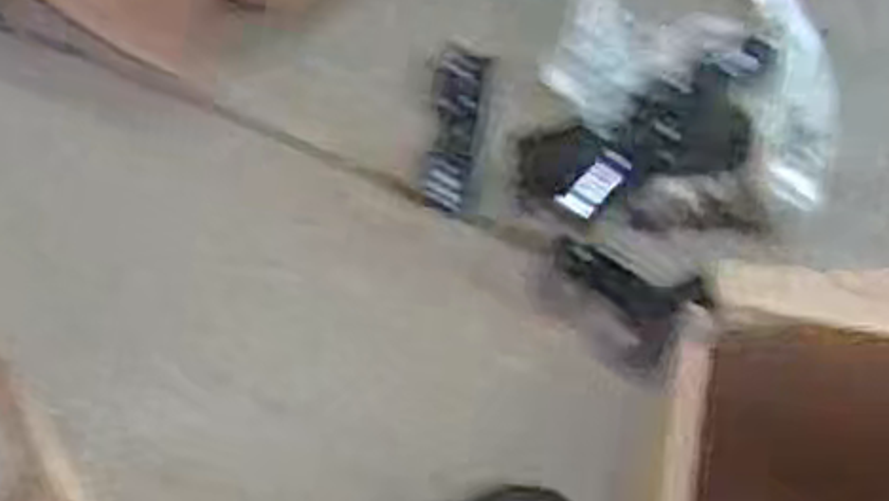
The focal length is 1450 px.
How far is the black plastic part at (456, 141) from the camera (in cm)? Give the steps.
Edges: (466, 46), (443, 214)
Physical size ≈ 10.3 cm
Size in pixels = √((466 − 443)² + (214 − 46)²) = 170 px
Distance from the camera = focal length × physical size / size in pixels = 1450 × 10.3 / 170 = 87.9 cm
